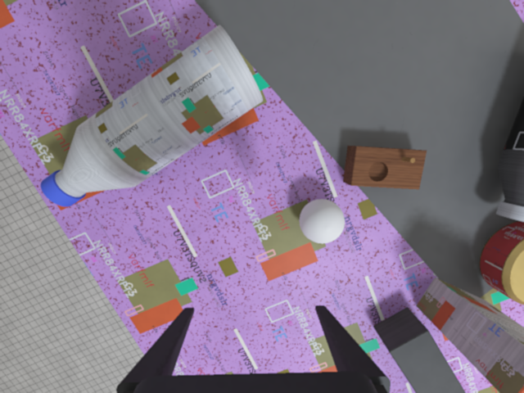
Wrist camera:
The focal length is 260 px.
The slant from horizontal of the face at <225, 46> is 17°.
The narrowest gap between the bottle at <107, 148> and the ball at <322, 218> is 10 centimeters.
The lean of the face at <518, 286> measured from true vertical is 90°.
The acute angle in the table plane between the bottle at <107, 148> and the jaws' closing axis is 33°.
